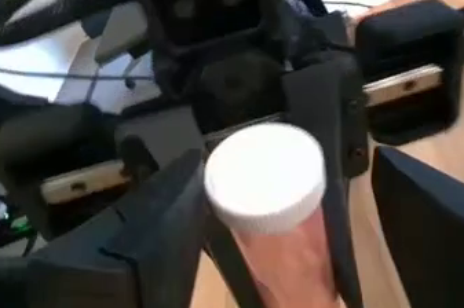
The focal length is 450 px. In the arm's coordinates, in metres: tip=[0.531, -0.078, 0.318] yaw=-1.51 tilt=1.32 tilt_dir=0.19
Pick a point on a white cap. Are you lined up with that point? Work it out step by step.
White cap: pixel (266, 164)
Spot straight below the gripper: (298, 164)
Offset right in the image ≈ -0.004 m
Offset up in the image ≈ -0.006 m
Image right, in the arm's axes = (cos(yaw), sin(yaw)) = (cos(-1.51), sin(-1.51)) = (0.061, -0.998)
Image up, in the arm's axes = (-sin(yaw), cos(yaw)) = (0.998, 0.061)
Move = offset right × image right + offset up × image up = -0.004 × (0.061, -0.998) + (-0.006) × (0.998, 0.061) = (-0.006, 0.004) m
Target = tip + move = (0.531, -0.078) + (-0.006, 0.004) = (0.525, -0.074) m
Length of the move = √((-0.006)² + 0.004²) = 0.007 m
Lined up (within 0.02 m)? 0.007 < 0.02, so yes
